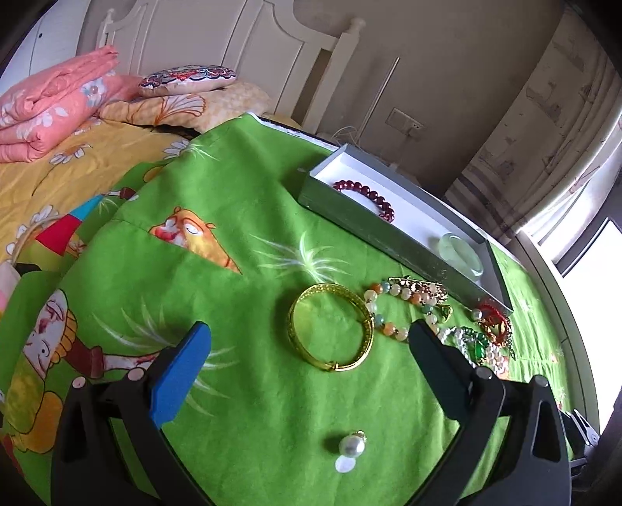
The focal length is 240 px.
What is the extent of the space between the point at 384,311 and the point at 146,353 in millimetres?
166

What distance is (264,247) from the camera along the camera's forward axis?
17.6 cm

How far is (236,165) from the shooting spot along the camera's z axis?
23.7cm

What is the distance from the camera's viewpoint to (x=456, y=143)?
2.926ft

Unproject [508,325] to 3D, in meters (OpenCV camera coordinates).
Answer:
(0.237, 0.082, 0.204)

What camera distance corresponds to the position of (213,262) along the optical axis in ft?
0.484

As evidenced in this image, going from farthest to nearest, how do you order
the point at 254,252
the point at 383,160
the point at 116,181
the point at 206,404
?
the point at 383,160 → the point at 116,181 → the point at 254,252 → the point at 206,404

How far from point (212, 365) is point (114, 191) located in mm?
319

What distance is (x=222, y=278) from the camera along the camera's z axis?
14.4cm

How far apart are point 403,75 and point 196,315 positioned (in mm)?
1112

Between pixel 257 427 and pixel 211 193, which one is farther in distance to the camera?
pixel 211 193

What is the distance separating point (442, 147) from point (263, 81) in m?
0.866

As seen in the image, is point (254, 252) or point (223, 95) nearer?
point (254, 252)

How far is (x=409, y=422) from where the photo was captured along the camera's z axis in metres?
0.120

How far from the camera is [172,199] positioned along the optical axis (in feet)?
0.544

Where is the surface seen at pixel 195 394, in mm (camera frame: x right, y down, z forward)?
(-57, 69, 95)

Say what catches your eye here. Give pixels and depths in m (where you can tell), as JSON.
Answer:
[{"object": "pearl earring", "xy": [352, 446], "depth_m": 0.094}, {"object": "yellow sheet", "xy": [58, 171]}, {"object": "pale jade bangle", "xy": [461, 253]}, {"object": "gold bangle", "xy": [331, 327]}, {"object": "grey tray", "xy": [373, 230], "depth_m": 0.218}, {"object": "coloured bead bracelet", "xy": [400, 308]}]

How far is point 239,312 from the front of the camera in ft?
0.441
